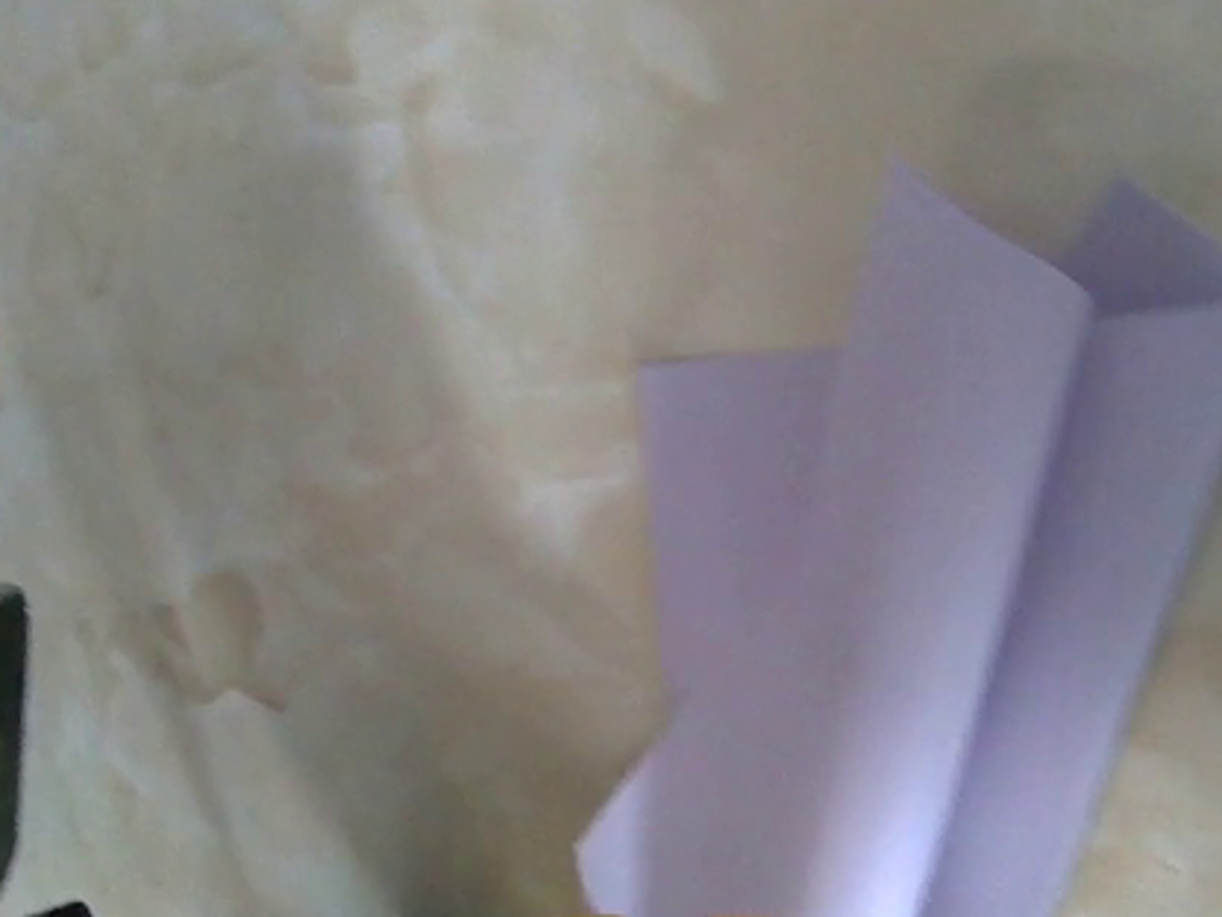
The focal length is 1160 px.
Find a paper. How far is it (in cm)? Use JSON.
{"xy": [926, 527], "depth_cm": 12.5}
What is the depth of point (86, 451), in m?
0.25
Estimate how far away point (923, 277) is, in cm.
12.4
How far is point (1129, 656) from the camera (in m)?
0.12
